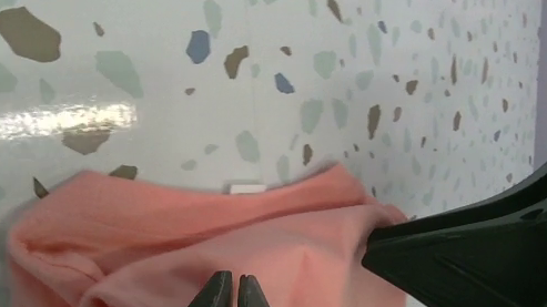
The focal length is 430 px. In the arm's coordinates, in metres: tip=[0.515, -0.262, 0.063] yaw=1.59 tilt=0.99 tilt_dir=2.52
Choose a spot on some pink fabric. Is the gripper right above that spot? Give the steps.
Pink fabric: pixel (112, 253)
Spot straight below the gripper: (189, 266)
Error right in the image ≈ -0.022 m
Error up in the image ≈ 0.005 m
Image right, in the arm's axes = (cos(yaw), sin(yaw)) = (cos(1.59), sin(1.59)) = (-0.019, 1.000)
Image up, in the arm's axes = (-sin(yaw), cos(yaw)) = (-1.000, -0.019)
Move = error right · image right + error up · image up = -0.022 · (-0.019, 1.000) + 0.005 · (-1.000, -0.019) = (-0.005, -0.022) m
Target = tip + move = (0.515, -0.262) + (-0.005, -0.022) = (0.510, -0.284) m
Length of the move = √((-0.005)² + (-0.022)²) = 0.023 m
Lined up (within 0.02 m)? 0.023 ≥ 0.02, so no
